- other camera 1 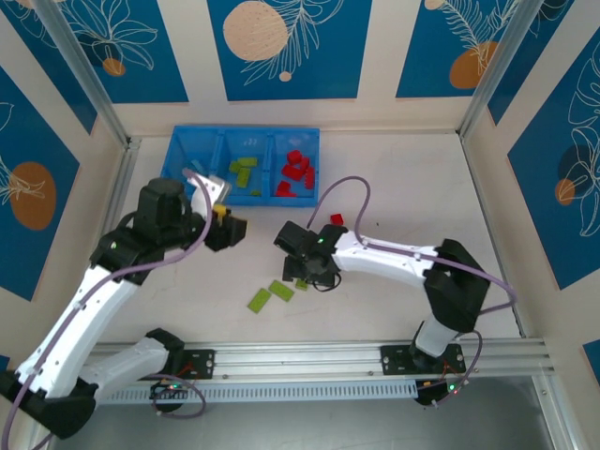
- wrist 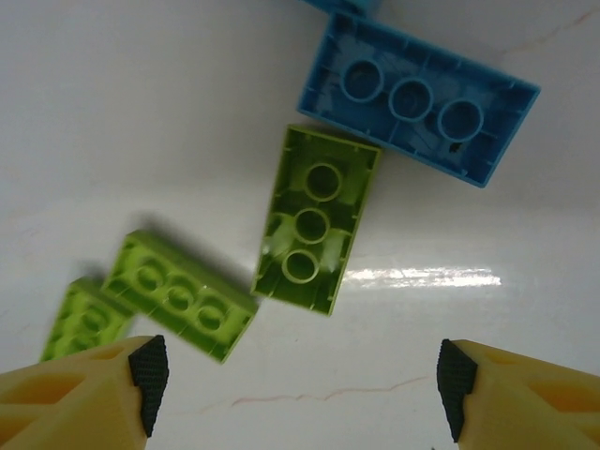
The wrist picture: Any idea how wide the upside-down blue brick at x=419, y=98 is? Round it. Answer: 3 cm
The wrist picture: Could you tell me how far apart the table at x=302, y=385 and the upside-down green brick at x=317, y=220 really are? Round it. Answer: 9 cm
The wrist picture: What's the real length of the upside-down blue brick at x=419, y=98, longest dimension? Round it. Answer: 6 cm
